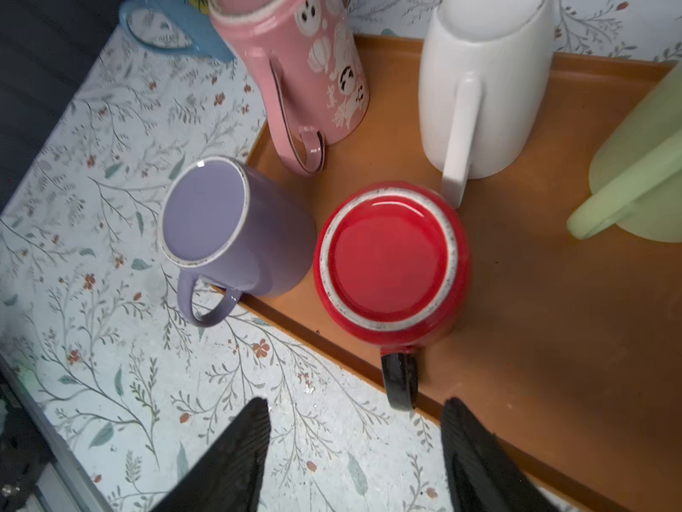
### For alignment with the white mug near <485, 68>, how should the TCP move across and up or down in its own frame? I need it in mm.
The in-plane displacement from the gripper axis to the white mug near <485, 68> amounts to 63 mm to the right and 100 mm up.

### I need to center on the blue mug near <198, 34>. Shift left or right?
Should be left.

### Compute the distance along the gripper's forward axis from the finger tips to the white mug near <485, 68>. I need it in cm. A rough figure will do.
10 cm from the fingertips.

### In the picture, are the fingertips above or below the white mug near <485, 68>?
In the picture, the fingertips are below the white mug near <485, 68>.

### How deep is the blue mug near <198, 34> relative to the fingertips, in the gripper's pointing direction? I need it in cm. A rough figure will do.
I'd say 29 cm.

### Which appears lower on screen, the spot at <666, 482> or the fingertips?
The spot at <666, 482> is lower in the image.

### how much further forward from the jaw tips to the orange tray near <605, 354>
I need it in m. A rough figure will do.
Around 0.07 m to go.

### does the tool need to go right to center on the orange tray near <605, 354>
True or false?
true

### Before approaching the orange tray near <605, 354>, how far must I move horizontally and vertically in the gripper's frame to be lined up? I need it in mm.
Go 150 mm to the right and 42 mm down.

